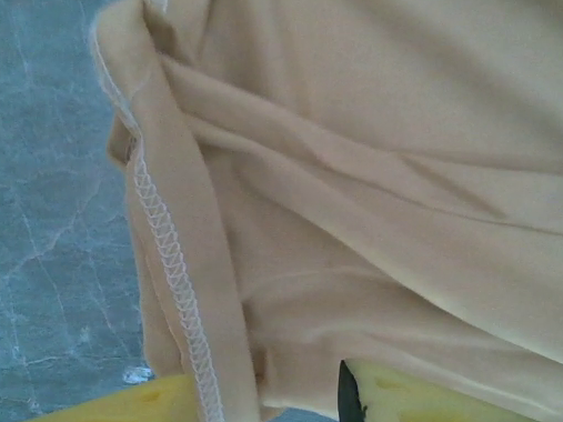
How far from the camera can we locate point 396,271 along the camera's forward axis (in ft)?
0.487

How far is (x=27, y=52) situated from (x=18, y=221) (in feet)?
0.186

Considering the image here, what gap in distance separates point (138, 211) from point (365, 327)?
0.086m

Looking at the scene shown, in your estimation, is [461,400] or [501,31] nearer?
[461,400]

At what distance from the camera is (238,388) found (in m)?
0.135

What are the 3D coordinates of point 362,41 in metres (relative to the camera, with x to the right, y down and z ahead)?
(0.026, -0.054, 0.142)

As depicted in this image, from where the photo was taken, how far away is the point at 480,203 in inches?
5.91

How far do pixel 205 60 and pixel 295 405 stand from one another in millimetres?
121

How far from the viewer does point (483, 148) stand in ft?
0.485

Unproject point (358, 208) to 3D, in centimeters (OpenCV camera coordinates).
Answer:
(2.5, -0.1, 14.5)

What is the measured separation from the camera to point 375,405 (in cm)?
7.0

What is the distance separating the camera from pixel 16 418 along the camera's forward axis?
6.19 inches

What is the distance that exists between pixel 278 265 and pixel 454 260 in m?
0.061

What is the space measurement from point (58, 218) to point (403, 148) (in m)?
0.120

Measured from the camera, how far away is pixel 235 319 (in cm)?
12.9

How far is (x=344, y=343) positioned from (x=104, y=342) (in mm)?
86

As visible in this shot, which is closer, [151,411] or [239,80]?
[151,411]

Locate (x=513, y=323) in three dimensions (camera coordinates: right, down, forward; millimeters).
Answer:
(81, 40, 155)

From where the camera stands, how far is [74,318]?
0.152 metres

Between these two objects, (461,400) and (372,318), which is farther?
(372,318)

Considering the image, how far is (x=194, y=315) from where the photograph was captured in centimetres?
12.4
